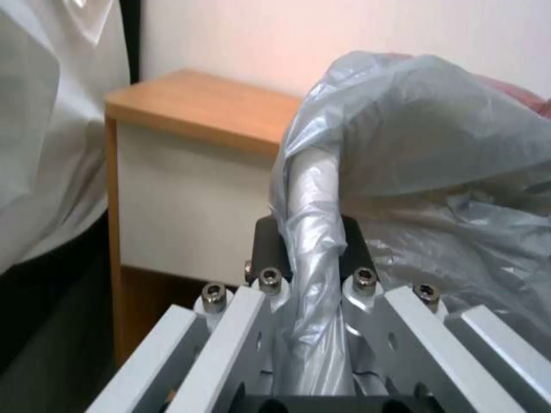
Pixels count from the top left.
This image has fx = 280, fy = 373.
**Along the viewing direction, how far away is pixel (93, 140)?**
Approximately 37.7 cm

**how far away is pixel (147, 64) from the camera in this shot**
Approximately 58.3 cm

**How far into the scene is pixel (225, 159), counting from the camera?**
Approximately 31.1 cm

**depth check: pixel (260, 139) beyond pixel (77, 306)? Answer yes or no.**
No

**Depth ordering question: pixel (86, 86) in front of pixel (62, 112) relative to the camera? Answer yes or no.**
No

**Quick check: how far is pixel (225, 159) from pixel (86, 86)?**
Approximately 21.4 cm

